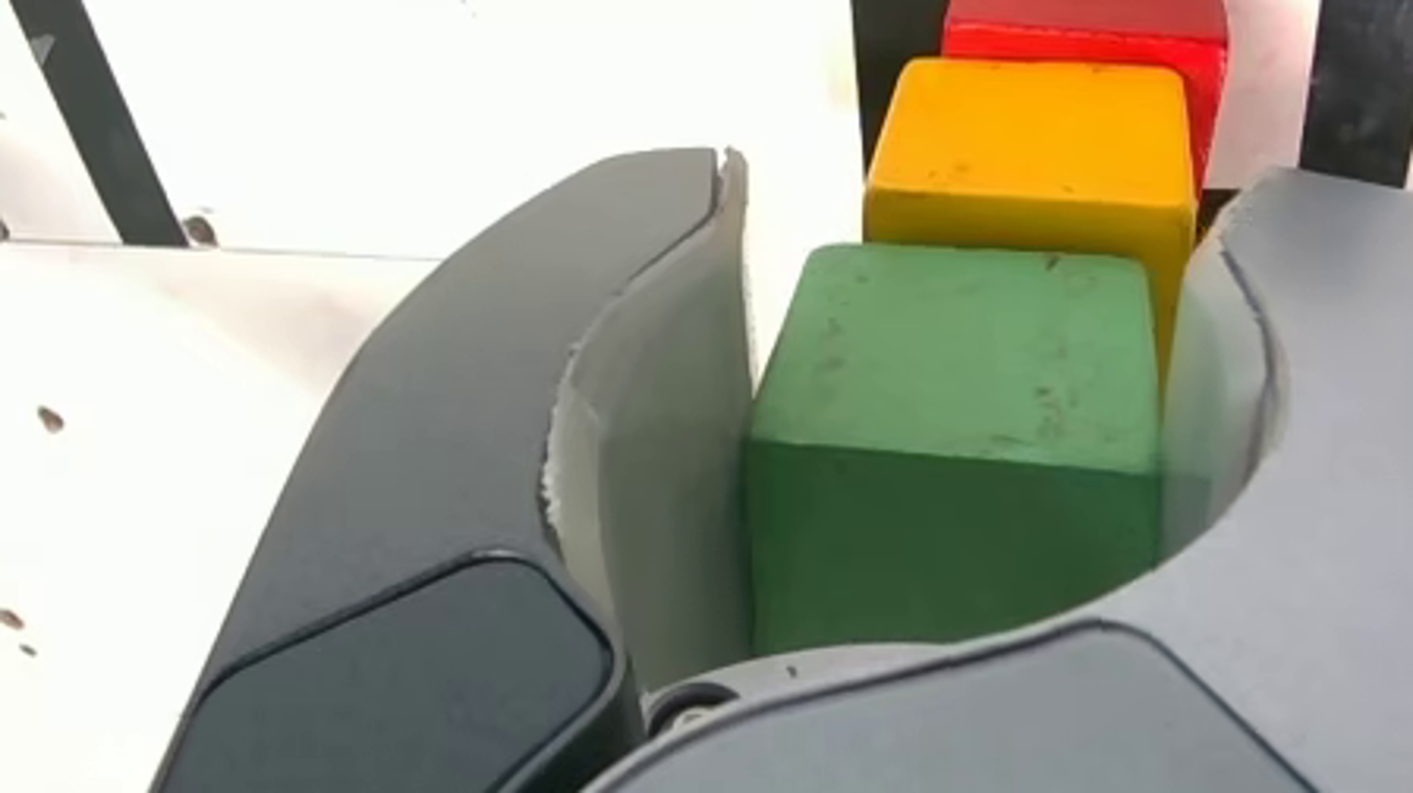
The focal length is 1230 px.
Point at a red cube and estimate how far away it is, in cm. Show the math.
Position in the image: (1040, 1)
Endpoints: (950, 17), (1224, 73)
Span in the image = sqrt((1224 - 950)^2 + (73 - 17)^2) = 280 px
True span: about 4.0 cm
Depth = focal length * true span / span in the image = 1230 * 4.0 / 280 = 17.6 cm
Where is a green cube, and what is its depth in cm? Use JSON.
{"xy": [955, 432], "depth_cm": 11.7}
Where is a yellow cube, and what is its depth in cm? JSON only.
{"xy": [996, 152], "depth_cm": 15.9}
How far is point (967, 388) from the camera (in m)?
0.122
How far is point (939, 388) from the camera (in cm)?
12.3
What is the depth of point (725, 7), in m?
0.231
